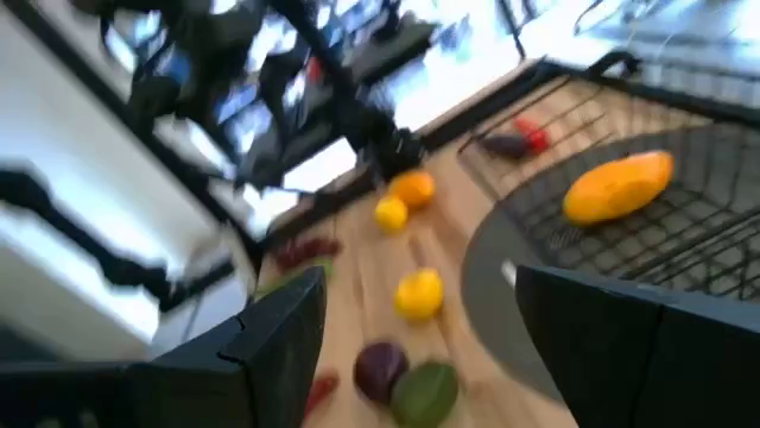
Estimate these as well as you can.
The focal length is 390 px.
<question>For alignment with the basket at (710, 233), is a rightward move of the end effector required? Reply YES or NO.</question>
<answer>YES</answer>
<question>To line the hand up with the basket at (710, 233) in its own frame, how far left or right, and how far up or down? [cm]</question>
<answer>28.7 cm to the right; 8.3 cm down</answer>
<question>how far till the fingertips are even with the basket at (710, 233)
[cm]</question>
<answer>22.7 cm</answer>
